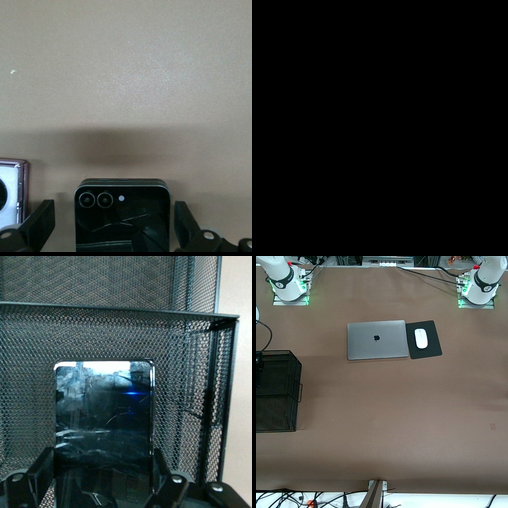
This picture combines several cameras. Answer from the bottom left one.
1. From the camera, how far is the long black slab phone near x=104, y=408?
14.0 cm
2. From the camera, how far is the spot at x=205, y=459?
18.2 cm
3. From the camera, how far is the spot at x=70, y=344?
28.5 cm
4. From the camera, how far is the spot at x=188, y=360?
21.4 cm
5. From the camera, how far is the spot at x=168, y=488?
10.4 cm
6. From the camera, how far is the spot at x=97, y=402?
14.0 cm
